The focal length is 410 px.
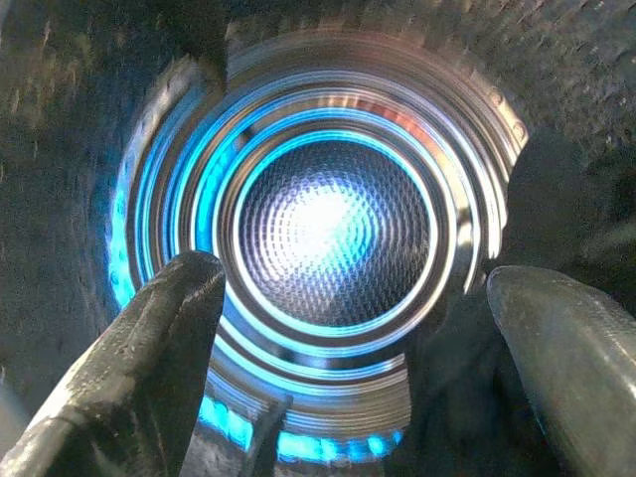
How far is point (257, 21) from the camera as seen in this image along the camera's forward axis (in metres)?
0.526

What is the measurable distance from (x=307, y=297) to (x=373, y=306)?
101 millimetres

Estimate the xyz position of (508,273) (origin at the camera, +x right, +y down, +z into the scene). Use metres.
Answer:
(0.043, 0.009, 0.092)

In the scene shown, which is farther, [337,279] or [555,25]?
[337,279]

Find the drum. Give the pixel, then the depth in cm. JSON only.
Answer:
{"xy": [333, 224], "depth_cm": 61.7}

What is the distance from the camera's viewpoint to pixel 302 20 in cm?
54.4

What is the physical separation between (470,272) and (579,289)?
52.5 cm

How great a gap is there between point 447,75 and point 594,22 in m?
0.193

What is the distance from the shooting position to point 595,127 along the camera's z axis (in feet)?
1.505

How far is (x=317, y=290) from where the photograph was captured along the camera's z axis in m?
0.623

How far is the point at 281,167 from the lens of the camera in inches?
24.39

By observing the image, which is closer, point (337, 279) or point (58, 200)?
point (58, 200)

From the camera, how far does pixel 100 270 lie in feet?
1.528

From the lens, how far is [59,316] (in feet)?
1.115

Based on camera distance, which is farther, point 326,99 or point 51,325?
point 326,99

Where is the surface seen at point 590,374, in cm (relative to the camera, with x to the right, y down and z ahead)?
(4.3, 2.3, 6.4)

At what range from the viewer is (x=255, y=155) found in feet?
2.029

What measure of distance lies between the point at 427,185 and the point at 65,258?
1.533ft
